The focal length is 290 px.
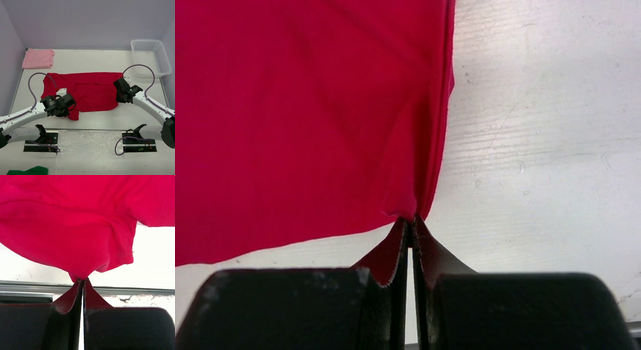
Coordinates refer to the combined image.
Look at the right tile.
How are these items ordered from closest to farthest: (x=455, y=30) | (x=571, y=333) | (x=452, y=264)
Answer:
(x=571, y=333), (x=452, y=264), (x=455, y=30)

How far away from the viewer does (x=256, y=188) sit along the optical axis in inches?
8.63

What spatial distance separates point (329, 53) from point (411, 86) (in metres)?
0.06

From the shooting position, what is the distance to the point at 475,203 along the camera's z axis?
0.23 meters

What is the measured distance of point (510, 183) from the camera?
22.0cm

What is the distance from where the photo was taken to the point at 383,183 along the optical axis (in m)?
0.21

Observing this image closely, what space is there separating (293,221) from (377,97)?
0.394 ft

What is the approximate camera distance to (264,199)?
0.22m

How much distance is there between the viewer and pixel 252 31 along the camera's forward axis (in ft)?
0.58

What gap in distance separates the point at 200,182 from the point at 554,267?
0.974 feet

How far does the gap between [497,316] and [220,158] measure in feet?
0.78

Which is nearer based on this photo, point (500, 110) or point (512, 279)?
point (512, 279)

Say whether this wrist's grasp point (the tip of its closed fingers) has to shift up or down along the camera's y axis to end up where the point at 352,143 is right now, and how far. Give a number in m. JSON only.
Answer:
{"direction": "up", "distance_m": 0.044}

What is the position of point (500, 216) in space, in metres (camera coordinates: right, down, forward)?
(0.070, 0.030, 0.230)

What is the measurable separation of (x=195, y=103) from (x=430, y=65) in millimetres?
161

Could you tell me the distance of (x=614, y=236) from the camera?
0.772 feet

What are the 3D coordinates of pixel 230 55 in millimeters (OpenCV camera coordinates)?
(-118, -80, 183)

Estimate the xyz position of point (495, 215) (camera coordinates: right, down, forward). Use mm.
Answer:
(66, 29, 230)

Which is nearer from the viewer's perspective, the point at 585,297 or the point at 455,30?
the point at 585,297

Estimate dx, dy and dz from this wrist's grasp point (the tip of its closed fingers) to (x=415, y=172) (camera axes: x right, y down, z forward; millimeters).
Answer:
(3, -22, 32)

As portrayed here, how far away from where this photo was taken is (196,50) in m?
0.18

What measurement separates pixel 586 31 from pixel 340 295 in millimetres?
220

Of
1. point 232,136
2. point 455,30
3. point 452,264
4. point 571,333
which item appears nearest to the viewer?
point 571,333

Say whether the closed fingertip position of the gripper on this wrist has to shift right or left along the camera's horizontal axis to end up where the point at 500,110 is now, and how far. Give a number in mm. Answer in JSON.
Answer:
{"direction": "right", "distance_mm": 62}

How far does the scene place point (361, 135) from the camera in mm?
205

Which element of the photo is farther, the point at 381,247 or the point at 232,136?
the point at 232,136

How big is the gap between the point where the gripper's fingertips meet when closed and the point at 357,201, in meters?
0.08
